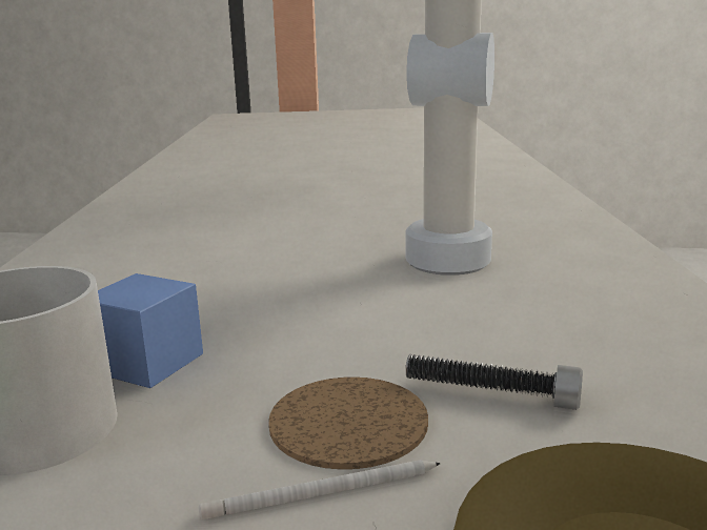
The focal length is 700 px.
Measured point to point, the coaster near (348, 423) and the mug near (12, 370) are 0.179 m apart.
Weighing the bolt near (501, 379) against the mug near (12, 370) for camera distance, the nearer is the mug.
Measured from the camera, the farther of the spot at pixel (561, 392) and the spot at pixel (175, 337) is the spot at pixel (175, 337).
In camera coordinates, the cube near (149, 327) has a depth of 0.439 m.
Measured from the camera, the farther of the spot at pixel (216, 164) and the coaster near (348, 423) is the spot at pixel (216, 164).
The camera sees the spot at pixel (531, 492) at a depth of 0.322 m.
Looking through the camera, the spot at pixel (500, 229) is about 0.760 m away.
